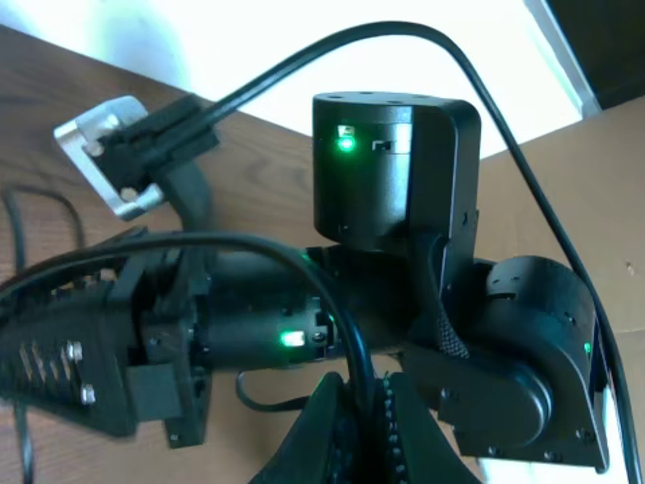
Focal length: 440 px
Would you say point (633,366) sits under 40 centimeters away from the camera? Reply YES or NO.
NO
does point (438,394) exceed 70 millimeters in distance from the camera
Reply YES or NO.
YES
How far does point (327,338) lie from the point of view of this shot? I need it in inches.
7.7 inches
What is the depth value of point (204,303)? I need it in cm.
19.0 centimeters
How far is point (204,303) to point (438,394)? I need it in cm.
10.3 centimeters
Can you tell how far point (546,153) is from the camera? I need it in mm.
846 millimeters
